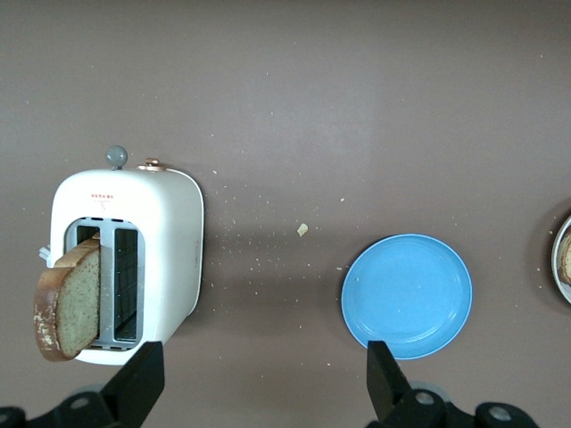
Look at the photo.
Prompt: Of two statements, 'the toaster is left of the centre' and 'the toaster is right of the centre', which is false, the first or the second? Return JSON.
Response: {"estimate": "the second"}

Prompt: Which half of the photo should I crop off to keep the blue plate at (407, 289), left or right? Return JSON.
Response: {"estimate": "left"}

